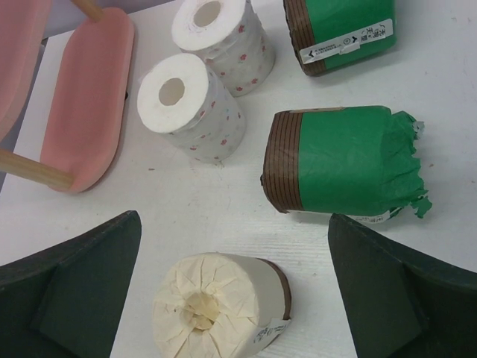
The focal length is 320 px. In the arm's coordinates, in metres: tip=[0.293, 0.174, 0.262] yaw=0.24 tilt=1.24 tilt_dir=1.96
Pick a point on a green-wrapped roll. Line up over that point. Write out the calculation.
Green-wrapped roll: at (341, 165)
Where the gripper would land: (328, 262)
Offset right in the image ≈ 0.036 m
Offset up in the image ≈ 0.079 m
Image right, in the arm's axes = (cos(yaw), sin(yaw)) = (cos(0.24), sin(0.24)) = (0.971, 0.238)
Image up, in the arm's axes = (-sin(yaw), cos(yaw)) = (-0.238, 0.971)
Move = offset right × image right + offset up × image up = 0.036 × (0.971, 0.238) + 0.079 × (-0.238, 0.971) = (0.016, 0.085) m
Goal = tip + move = (0.293, 0.174) + (0.016, 0.085) = (0.309, 0.259) m
Length of the move = √(0.016² + 0.085²) = 0.086 m
Lined up to begin with (within 0.02 m)? 0.086 ≥ 0.02, so no
